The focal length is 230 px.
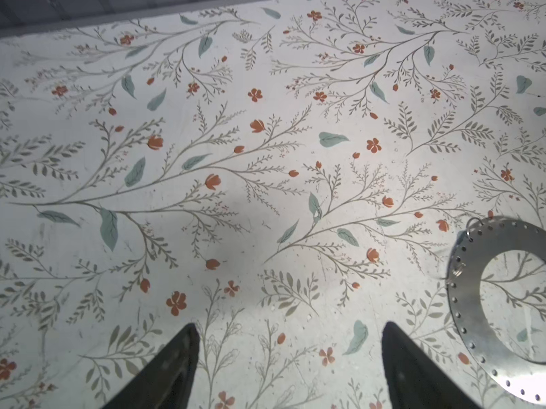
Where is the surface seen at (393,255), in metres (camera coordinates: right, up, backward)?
(0.111, -0.044, -0.204)

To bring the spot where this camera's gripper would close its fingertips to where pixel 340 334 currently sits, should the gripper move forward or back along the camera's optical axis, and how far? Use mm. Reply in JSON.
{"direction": "forward", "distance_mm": 92}

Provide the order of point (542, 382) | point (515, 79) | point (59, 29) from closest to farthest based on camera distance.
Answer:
1. point (542, 382)
2. point (515, 79)
3. point (59, 29)

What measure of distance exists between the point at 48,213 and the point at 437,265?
359 mm

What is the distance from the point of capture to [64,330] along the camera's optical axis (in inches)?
7.67

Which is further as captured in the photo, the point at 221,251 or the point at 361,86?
the point at 361,86

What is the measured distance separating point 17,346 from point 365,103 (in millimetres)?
376

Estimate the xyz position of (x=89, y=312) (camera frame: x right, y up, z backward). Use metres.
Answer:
(-0.148, -0.082, -0.198)

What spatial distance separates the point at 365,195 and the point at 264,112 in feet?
0.450

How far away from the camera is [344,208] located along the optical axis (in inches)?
8.64

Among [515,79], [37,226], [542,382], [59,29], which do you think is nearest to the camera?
[542,382]

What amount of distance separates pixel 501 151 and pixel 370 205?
6.52 inches

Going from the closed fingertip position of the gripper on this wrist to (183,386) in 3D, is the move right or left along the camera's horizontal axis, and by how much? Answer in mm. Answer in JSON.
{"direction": "left", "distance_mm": 38}

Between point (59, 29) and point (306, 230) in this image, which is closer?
point (306, 230)

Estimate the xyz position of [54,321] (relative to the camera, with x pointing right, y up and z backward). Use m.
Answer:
(-0.174, -0.088, -0.197)

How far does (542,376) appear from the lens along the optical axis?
0.170 m

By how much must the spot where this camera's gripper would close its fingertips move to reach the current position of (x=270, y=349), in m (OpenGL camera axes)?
(-0.008, -0.058, -0.091)

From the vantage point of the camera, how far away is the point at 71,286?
205 millimetres

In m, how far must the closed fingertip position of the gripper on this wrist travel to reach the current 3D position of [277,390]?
0.116

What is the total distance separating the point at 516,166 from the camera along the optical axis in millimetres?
229

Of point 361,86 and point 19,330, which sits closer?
point 19,330

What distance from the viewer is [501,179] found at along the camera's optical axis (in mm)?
224

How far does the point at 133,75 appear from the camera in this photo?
0.276 m

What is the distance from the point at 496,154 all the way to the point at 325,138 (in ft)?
0.616

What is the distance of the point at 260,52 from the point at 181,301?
0.272 meters

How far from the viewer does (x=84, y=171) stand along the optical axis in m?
0.239

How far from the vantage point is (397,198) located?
22.1 cm
